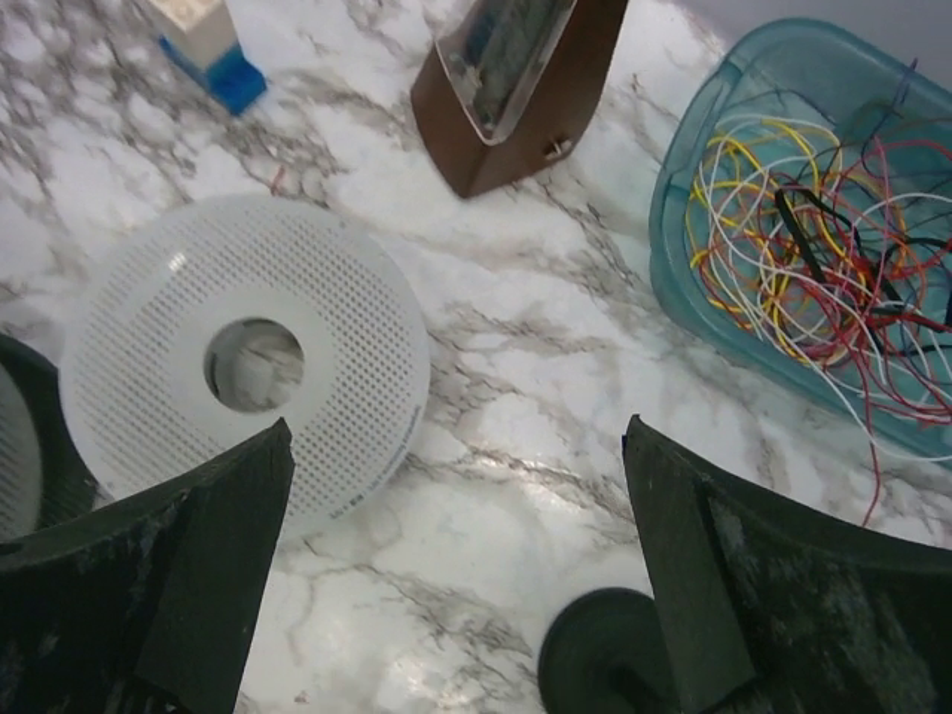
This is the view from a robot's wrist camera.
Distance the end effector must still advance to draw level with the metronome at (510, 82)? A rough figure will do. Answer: Approximately 26 centimetres.
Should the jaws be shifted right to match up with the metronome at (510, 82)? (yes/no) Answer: yes
